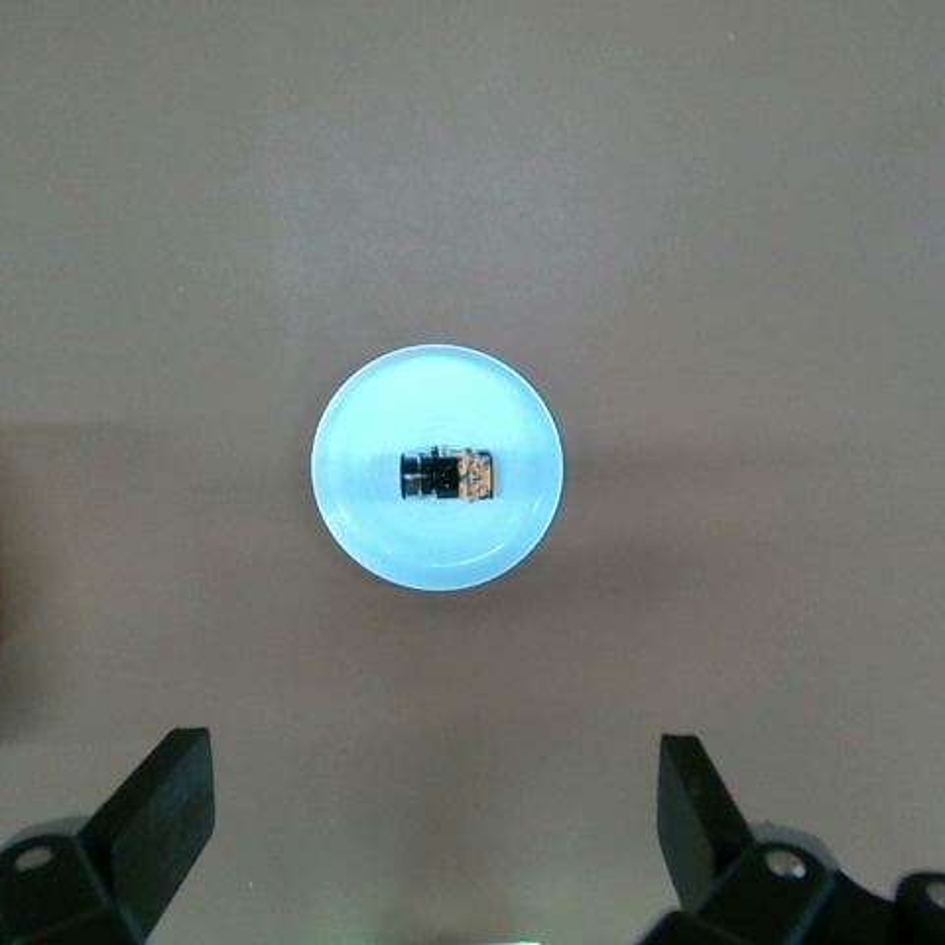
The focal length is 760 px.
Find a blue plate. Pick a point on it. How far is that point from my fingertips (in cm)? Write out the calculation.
Where the fingertips would meet: at (442, 753), depth ≈ 16.4 cm
Blue plate: at (440, 558), depth ≈ 59.5 cm
Forward = object depth - fingertip depth = 59.5 - 16.4 = 43.1 cm
Right of the fingertips ≈ -3.1 cm
Down from the fingertips ≈ 0.4 cm
Straight-line distance = sqrt(forward^2 + right^2 + down^2) = sqrt(43.1^2 + (-3.1)^2 + 0.4^2) = 43.2 cm
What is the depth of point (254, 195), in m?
0.540
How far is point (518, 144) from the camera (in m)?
0.536
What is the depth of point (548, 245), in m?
0.551
